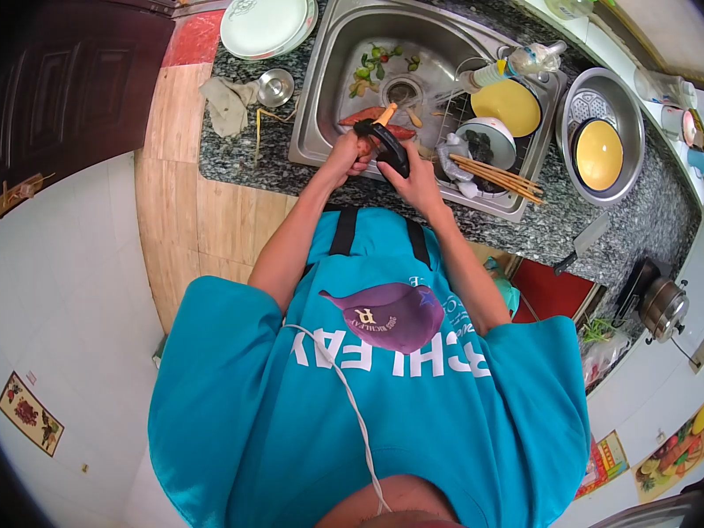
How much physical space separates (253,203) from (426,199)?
1148 millimetres

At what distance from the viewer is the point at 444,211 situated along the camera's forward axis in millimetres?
441

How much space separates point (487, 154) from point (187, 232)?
1632 mm

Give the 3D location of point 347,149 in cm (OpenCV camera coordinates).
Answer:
(-1.0, -19.5, 43.2)

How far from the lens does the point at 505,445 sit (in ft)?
0.533

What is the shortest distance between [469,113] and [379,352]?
22.78 inches

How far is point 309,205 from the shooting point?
429mm

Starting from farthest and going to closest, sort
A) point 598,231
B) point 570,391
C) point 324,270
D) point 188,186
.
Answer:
point 188,186 → point 598,231 → point 324,270 → point 570,391

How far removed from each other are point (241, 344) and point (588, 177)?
0.701 metres

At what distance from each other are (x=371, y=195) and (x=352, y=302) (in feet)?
1.111

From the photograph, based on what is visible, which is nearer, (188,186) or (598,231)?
(598,231)

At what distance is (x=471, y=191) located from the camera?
0.559 m

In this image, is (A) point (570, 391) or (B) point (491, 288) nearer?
(A) point (570, 391)

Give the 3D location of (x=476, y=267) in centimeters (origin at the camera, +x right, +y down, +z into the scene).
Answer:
(19.7, 0.6, 39.7)

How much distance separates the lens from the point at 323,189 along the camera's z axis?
44.0 centimetres

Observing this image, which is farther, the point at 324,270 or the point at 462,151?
the point at 462,151

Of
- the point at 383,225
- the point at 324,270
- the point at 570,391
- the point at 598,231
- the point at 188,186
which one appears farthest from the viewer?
the point at 188,186

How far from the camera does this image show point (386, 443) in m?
0.161

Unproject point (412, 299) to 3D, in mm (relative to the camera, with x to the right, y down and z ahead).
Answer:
(68, 41, 297)

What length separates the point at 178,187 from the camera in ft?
4.256

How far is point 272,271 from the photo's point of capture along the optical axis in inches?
14.95

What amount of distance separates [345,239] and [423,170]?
17.9 centimetres

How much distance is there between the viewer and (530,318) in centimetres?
109.1
